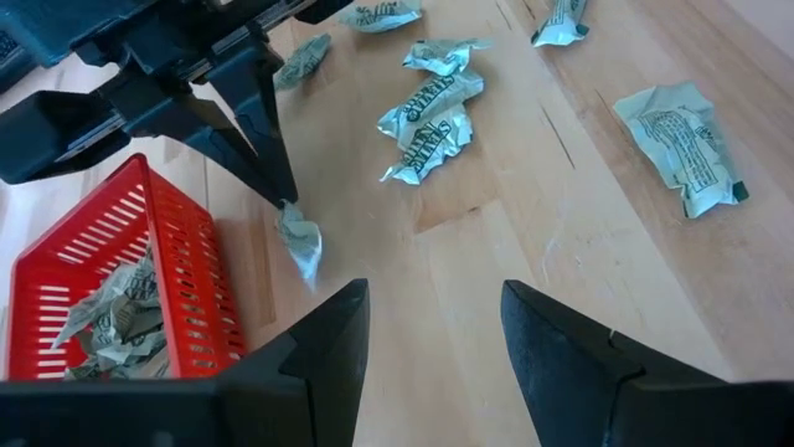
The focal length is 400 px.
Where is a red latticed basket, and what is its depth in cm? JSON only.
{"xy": [205, 335], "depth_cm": 18.2}
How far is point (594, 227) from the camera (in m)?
0.161
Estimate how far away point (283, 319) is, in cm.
21.0
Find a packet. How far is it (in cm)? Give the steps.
Location: (665, 113)
Edge pixels: (651, 89), (728, 204)
Apparent size = sqrt((728 - 651)**2 + (204 - 89)**2) = 138 px
Actual size ~ 5.5 cm
Depth = focal length * actual size / apparent size = 400 * 5.5 / 138 = 15.9 cm
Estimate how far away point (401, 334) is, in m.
0.181
